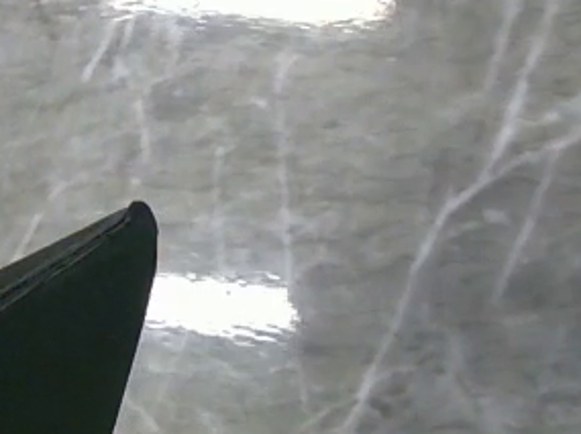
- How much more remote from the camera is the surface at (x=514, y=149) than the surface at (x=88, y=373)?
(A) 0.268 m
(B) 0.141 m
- B
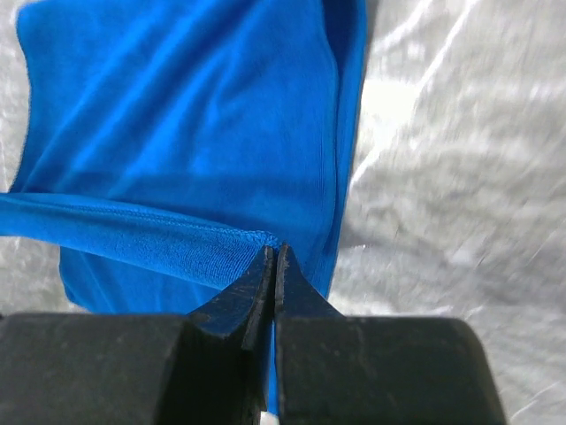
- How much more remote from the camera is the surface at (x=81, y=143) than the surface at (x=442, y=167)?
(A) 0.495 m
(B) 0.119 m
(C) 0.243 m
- B
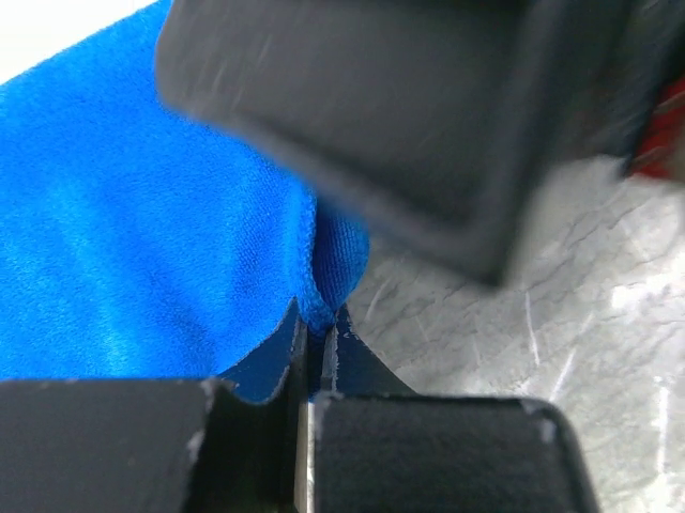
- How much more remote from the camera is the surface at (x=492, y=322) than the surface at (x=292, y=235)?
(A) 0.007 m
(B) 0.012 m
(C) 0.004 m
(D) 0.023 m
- D
